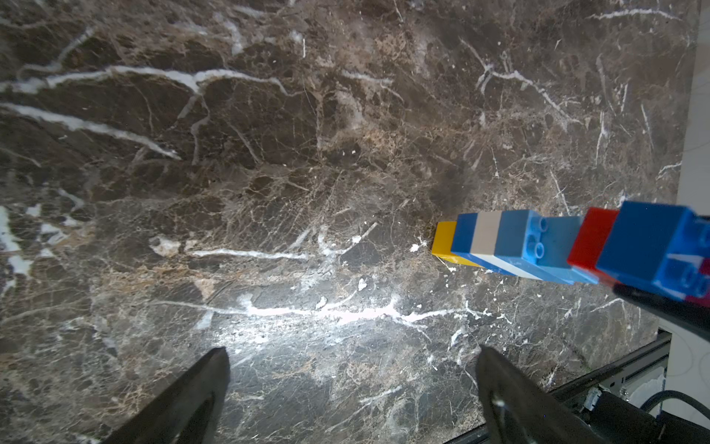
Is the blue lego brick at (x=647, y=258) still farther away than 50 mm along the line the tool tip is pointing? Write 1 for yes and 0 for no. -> 0
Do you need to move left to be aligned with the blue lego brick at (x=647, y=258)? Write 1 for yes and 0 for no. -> 0
